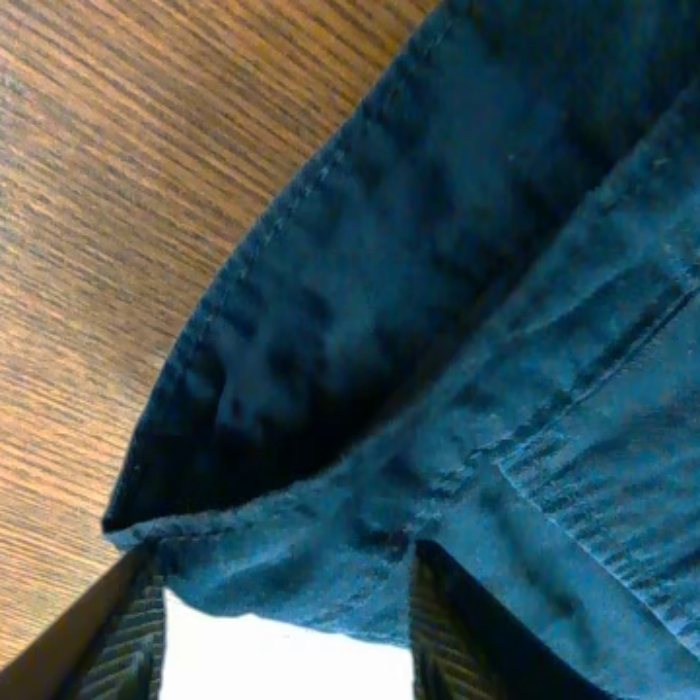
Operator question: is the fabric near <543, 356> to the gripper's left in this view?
no
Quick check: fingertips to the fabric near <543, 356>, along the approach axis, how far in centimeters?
~1.9 centimeters
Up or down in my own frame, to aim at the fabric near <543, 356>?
up
